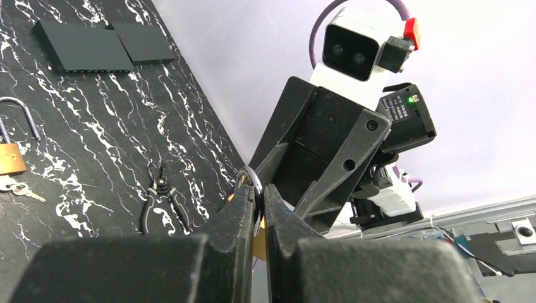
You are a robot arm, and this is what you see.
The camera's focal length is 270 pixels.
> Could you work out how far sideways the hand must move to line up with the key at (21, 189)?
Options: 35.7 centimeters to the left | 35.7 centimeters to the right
35.7 centimeters to the left
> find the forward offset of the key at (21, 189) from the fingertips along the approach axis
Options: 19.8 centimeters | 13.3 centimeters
13.3 centimeters
